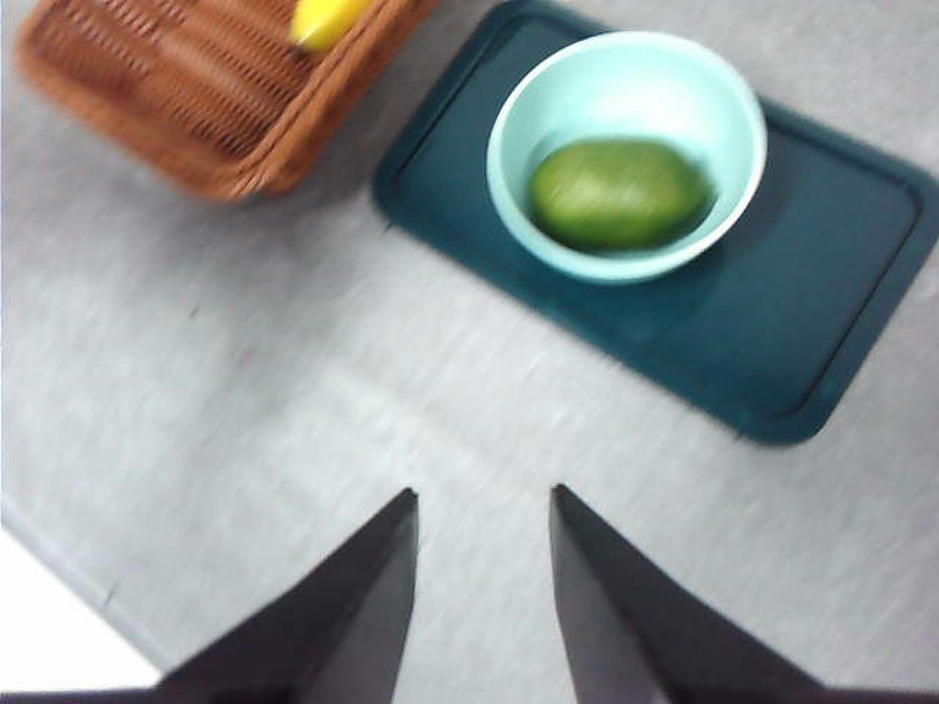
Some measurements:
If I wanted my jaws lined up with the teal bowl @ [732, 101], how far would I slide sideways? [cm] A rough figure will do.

right: 11 cm

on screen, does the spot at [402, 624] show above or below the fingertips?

below

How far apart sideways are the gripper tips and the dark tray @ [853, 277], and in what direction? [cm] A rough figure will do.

right: 18 cm

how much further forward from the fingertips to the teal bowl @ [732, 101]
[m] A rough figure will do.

0.22 m

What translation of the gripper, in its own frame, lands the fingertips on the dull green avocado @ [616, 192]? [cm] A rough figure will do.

right: 6 cm, up: 3 cm and forward: 20 cm

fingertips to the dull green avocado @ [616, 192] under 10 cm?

no

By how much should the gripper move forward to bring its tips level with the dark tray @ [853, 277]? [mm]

210 mm

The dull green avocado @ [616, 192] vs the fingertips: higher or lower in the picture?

higher

